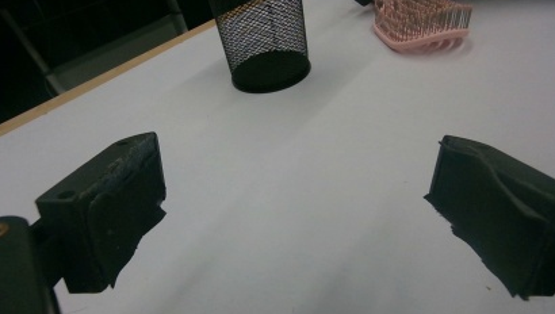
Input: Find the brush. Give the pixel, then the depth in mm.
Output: (x=423, y=22), 297 mm
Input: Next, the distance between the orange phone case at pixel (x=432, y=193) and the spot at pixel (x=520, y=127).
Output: This image doesn't seem to have an orange phone case in it.
